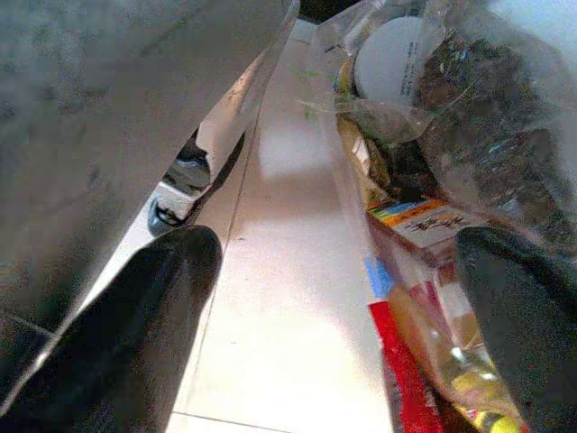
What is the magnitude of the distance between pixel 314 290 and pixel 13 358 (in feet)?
1.728

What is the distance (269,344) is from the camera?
1.868ft

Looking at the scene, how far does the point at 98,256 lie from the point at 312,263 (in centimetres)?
51.1

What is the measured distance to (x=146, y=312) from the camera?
0.063m

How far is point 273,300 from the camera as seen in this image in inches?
22.49

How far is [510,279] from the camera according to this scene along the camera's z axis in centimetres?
7.7

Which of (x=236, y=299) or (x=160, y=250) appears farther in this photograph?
(x=236, y=299)

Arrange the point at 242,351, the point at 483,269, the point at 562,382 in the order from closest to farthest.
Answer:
1. the point at 562,382
2. the point at 483,269
3. the point at 242,351

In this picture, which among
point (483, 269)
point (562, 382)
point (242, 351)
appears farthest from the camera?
point (242, 351)

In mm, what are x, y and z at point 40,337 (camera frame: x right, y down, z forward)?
(-45, 23, 66)

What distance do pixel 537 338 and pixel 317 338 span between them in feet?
1.746

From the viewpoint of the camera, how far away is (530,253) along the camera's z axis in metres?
0.076

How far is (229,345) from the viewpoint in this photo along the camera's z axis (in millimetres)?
565

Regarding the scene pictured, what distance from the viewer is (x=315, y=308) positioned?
57.4 centimetres

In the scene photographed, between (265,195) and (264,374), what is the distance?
28.1 centimetres

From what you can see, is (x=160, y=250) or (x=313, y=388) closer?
(x=160, y=250)

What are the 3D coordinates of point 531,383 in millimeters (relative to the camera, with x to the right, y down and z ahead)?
(48, 34, 73)

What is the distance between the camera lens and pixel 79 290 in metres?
0.076

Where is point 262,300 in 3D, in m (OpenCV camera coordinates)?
(-0.041, 0.138, 0.570)

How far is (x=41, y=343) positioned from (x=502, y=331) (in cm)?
9.4

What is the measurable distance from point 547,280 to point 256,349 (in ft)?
1.797

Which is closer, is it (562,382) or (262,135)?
(562,382)

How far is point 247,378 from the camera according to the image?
0.569 m
